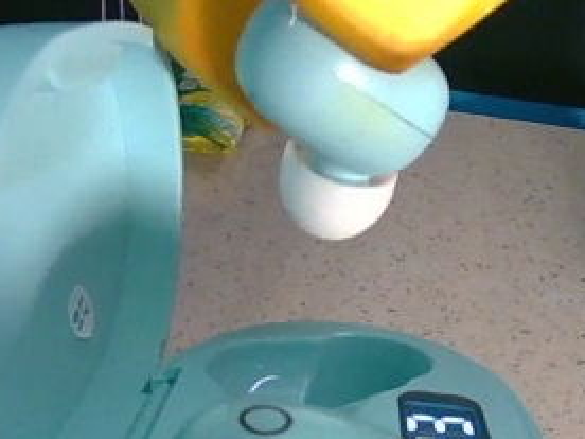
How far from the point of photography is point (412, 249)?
46.3 centimetres

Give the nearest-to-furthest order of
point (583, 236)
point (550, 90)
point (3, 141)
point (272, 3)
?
point (3, 141) < point (272, 3) < point (583, 236) < point (550, 90)

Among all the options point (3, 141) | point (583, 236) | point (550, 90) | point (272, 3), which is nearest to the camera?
point (3, 141)

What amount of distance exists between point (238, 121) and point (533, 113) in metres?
0.286

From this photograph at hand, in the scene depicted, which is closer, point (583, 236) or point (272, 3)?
point (272, 3)

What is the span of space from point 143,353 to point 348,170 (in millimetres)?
32

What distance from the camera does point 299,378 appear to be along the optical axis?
3.66 inches

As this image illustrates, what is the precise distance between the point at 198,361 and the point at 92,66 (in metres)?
0.033

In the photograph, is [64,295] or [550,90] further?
[550,90]

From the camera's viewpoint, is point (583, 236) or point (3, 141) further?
point (583, 236)

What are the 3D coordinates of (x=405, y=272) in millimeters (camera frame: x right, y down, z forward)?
(61, 29, 442)

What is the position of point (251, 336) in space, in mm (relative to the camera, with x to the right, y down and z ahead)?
(-5, 13, 93)

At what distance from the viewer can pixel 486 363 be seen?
1.236 ft

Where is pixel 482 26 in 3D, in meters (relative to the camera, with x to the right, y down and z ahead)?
(0.160, -0.162, 0.692)

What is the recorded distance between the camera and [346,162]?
0.074 metres

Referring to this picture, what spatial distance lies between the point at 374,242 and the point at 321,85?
40.1cm

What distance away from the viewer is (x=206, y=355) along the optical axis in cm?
8.9

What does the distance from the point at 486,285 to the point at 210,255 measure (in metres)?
0.148

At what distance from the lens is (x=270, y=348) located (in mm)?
92

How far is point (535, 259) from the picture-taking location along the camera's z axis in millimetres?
460

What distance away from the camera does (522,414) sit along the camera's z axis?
8.0 cm

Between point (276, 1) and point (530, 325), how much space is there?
36.1 centimetres

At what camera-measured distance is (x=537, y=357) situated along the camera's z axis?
0.382m
